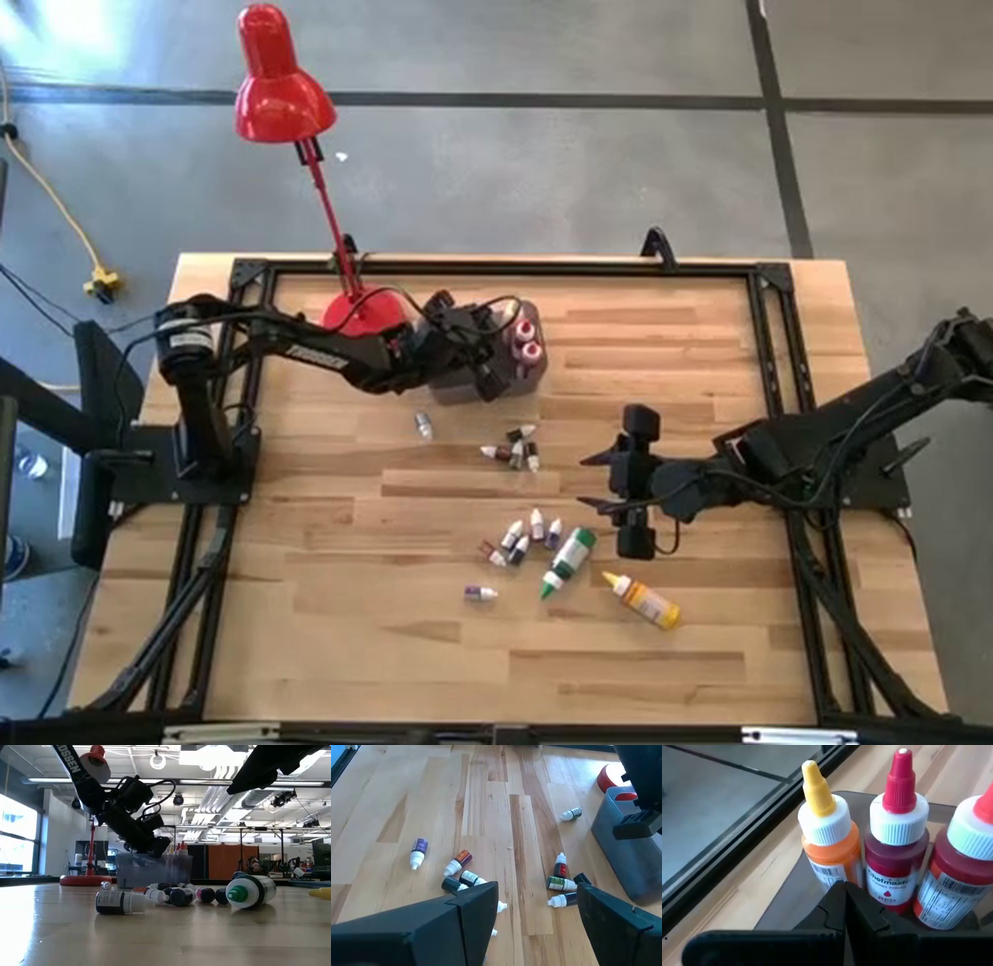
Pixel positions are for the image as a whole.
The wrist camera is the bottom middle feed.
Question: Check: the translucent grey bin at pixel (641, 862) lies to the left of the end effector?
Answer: no

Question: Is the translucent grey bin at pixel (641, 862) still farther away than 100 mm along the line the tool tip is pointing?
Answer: yes

